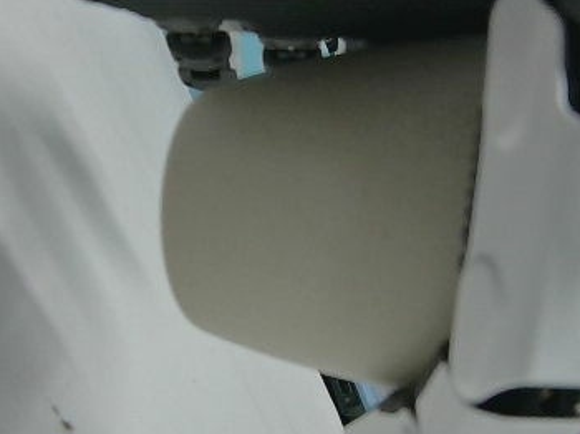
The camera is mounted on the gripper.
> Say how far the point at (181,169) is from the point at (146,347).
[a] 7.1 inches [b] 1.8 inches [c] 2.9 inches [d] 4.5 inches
[a] 7.1 inches
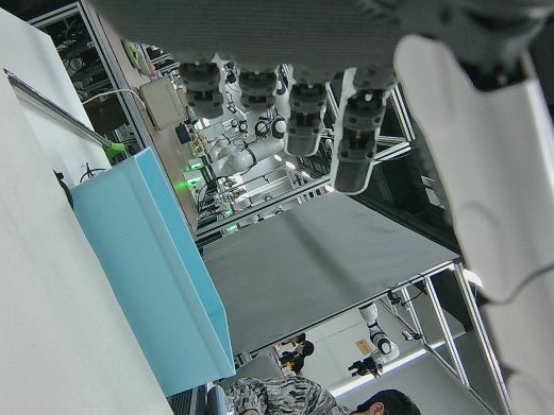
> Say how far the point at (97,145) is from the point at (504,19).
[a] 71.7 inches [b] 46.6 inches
[b] 46.6 inches
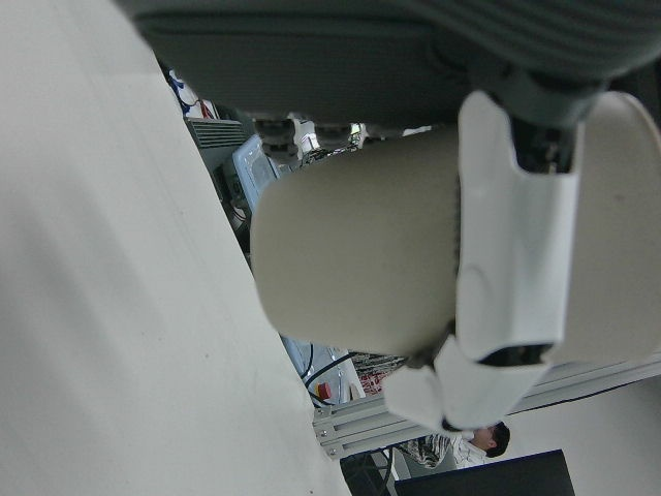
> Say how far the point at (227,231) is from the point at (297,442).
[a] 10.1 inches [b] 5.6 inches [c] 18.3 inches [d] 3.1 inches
[a] 10.1 inches
